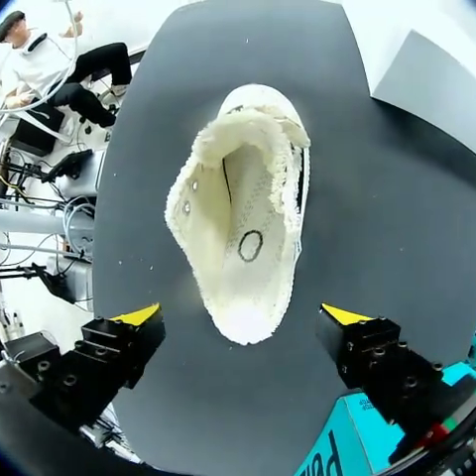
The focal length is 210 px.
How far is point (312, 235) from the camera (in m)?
0.213
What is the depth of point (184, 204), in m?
0.136
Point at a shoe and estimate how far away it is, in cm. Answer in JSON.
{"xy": [241, 224], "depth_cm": 21.2}
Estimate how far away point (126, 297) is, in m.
0.240
